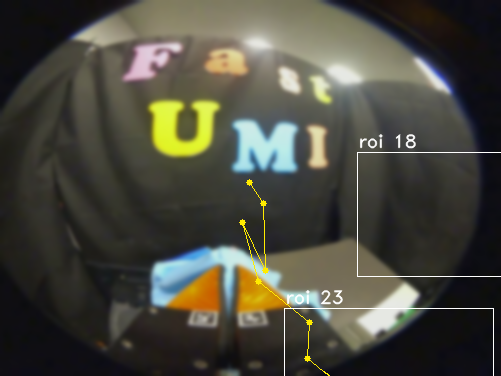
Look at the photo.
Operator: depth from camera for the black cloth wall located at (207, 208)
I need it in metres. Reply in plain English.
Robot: Close to 0.833 m.
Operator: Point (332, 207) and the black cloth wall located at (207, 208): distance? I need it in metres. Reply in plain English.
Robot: About 0.873 m, straight-line.
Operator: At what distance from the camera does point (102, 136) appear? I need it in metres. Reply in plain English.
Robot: It's 0.487 m away.
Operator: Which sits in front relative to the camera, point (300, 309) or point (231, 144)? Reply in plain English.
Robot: Point (300, 309), by the look of it.
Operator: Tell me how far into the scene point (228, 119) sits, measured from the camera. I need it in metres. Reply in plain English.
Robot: Its depth is about 0.778 m.
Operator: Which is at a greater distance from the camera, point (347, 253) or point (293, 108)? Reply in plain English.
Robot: Point (293, 108) is the farther one.
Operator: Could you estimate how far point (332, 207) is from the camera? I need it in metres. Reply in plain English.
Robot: Roughly 1.147 m from the viewpoint.
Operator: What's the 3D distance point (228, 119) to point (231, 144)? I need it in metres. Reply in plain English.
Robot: roughly 0.148 m
